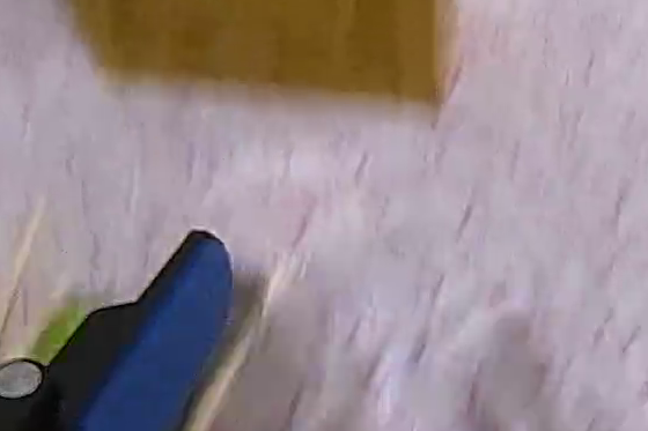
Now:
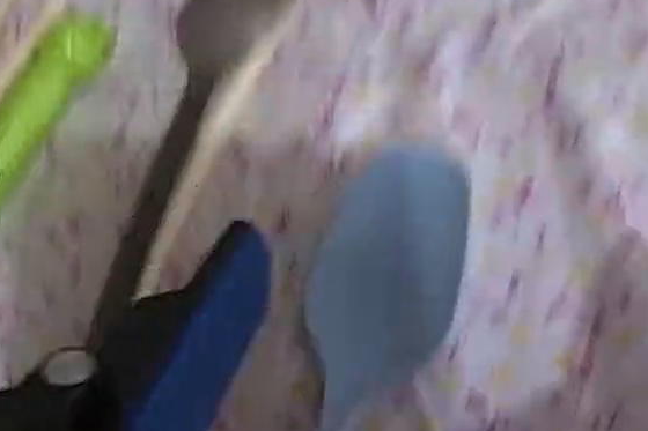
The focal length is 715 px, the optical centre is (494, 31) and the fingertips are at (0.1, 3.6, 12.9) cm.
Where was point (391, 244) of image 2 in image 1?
out of view
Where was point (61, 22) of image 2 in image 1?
[64, 308]
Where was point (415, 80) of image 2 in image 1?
[360, 387]
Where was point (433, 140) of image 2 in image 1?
out of view
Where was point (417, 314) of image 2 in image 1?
out of view
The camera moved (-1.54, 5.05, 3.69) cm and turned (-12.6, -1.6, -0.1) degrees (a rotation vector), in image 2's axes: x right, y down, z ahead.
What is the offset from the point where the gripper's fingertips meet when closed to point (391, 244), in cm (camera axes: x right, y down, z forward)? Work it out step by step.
Match in image 1: out of view, so can't triangulate
Estimated depth ≈ 14.7 cm
Right of the camera ≈ -2.2 cm
Down from the camera ≈ 4.6 cm
Offset = (right, down, depth) - fingertips = (-2.2, 4.6, 14.7) - (0.1, 3.6, 12.9) = (-2.3, 1.0, 1.8) cm
If I closed now, would that point be between the fingertips? maybe
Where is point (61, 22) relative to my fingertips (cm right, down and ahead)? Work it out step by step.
Match in image 1: (64, 308)
Lens distortion: too large to triangulate
Estimated depth ≈ 17.0 cm
Right of the camera ≈ -11.9 cm
Down from the camera ≈ -0.2 cm
Offset = (right, down, depth) - fingertips = (-11.9, -0.2, 17.0) - (0.1, 3.6, 12.9) = (-12.0, -3.8, 4.1) cm
If I closed now, would that point be between the fingertips? no
